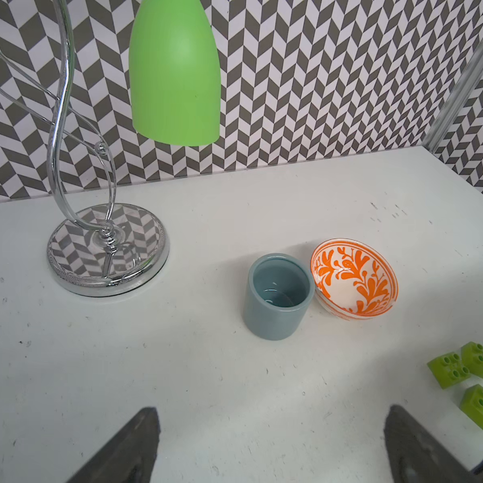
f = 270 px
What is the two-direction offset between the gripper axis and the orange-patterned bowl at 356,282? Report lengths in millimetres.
Right 140 millimetres, down 113 millimetres
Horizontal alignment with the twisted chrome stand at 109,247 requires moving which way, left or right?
Left
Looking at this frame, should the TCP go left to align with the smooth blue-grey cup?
No
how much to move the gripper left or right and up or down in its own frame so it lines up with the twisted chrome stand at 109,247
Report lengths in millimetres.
Left 199 millimetres, down 61 millimetres
